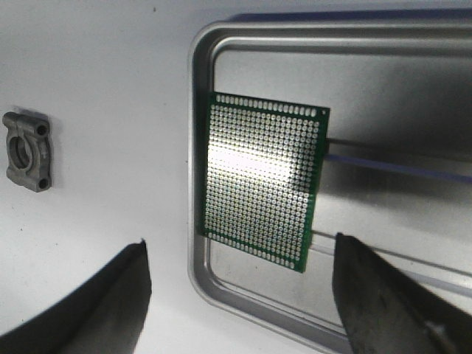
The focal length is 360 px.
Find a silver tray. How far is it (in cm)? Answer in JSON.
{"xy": [394, 79], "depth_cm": 13.7}
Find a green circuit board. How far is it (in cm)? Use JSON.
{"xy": [268, 144], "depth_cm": 16.9}
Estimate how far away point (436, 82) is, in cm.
13.0
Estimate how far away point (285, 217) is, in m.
0.174
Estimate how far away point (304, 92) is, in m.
0.155
